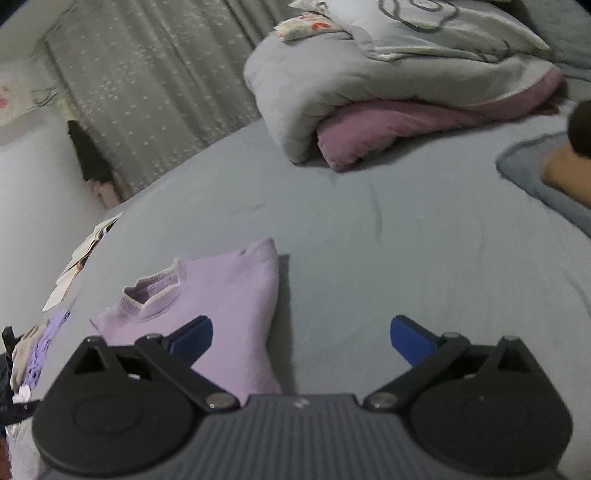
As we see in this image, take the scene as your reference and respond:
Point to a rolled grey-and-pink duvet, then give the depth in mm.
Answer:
(388, 96), 313 mm

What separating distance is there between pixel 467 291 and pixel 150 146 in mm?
2579

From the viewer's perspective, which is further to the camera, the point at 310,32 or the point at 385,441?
the point at 310,32

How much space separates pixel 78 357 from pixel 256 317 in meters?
0.163

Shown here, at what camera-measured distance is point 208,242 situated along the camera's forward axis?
42.5 cm

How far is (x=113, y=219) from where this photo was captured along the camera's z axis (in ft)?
3.992

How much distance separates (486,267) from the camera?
0.553 feet

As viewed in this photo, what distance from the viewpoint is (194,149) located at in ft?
6.982

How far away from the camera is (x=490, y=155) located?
0.832 feet

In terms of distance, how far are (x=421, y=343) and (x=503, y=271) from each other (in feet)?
0.381

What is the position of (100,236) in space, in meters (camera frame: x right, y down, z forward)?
(-0.974, -0.091, 1.076)

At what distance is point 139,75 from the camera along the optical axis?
1.642 meters

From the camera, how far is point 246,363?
0.190 meters

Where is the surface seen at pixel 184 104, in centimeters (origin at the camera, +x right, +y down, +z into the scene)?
(-96.4, -124.1, 187.9)

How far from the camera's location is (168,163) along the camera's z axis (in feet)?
7.105

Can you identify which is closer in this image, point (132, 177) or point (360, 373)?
point (360, 373)

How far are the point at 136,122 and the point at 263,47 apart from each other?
2074 millimetres

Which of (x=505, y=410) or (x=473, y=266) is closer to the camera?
(x=505, y=410)
